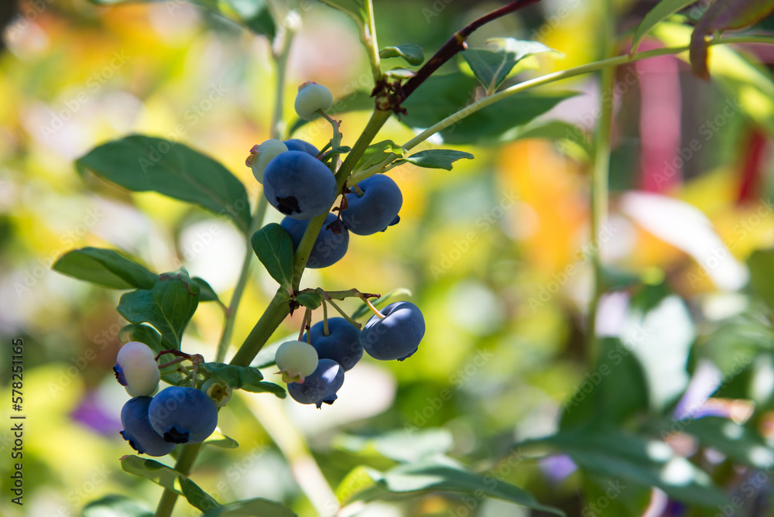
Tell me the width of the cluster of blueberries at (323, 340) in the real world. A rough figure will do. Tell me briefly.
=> Maybe 5 cm.
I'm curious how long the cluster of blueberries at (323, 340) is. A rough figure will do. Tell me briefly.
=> It's about 7 cm long.
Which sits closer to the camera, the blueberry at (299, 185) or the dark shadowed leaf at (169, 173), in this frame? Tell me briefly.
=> Pretty sure it's the blueberry.
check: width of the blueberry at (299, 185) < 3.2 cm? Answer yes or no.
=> yes
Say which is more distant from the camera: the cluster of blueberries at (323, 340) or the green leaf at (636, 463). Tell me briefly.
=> Farther: the green leaf
